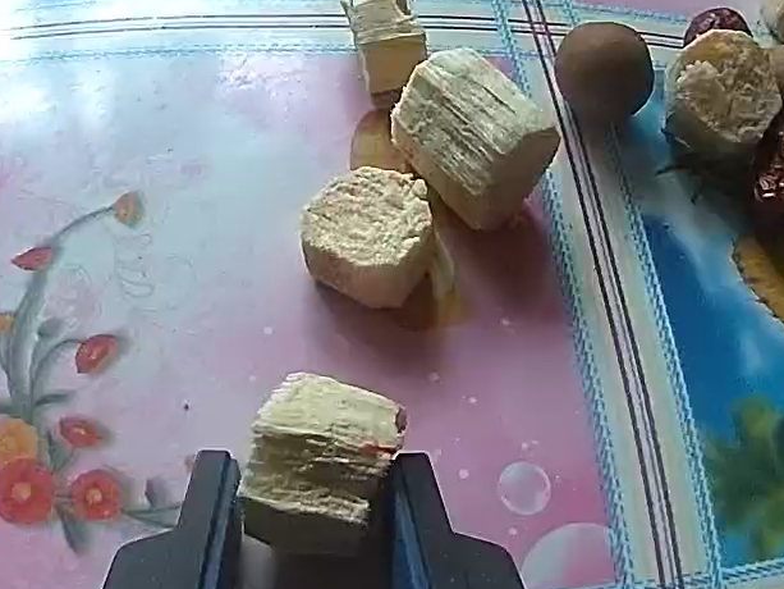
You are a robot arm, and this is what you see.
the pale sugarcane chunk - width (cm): 1.9
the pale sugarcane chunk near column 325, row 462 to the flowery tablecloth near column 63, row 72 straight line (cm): 11.7
